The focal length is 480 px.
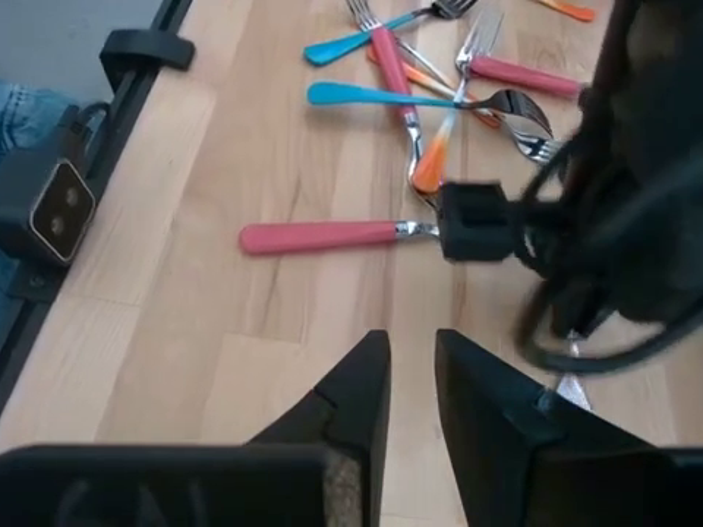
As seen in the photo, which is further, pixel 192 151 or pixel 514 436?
pixel 192 151

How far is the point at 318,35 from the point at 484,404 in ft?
1.209

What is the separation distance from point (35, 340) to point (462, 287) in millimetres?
237

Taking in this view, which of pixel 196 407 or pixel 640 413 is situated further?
pixel 640 413

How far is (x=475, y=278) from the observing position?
0.302 m

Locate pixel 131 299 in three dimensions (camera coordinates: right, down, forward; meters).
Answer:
(-0.120, 0.019, 0.260)

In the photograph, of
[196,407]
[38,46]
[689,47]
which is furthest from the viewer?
[38,46]

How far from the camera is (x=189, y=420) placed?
237mm

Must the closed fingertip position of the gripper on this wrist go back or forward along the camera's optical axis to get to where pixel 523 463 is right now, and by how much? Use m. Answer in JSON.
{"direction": "back", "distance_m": 0.049}

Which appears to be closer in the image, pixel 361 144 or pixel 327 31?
pixel 361 144

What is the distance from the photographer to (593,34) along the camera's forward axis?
0.441m

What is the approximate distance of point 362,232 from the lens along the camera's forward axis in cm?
29.4

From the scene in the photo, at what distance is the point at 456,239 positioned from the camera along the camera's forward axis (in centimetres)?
21.9

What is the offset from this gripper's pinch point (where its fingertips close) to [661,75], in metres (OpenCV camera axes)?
(0.071, -0.070, 0.018)

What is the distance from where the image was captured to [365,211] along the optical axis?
1.020 ft

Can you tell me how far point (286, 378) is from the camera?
0.837ft

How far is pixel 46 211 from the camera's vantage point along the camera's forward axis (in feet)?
0.760

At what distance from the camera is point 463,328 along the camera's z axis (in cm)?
28.5

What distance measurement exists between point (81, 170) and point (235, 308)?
0.411 ft

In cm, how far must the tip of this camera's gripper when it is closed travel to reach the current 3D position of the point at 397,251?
19.5

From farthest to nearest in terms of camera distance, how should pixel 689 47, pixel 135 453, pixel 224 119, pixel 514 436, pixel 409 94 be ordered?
pixel 409 94 > pixel 224 119 > pixel 689 47 > pixel 514 436 > pixel 135 453

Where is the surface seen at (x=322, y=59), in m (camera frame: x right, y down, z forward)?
(-0.021, -0.155, 0.361)

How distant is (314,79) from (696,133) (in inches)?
10.96

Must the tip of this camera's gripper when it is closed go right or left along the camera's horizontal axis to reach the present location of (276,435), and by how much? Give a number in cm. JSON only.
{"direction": "left", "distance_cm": 2.3}

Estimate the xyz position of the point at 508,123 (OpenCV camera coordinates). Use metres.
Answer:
(0.123, -0.109, 0.365)

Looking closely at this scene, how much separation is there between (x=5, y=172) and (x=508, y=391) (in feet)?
0.836

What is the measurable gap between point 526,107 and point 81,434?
35.3 cm
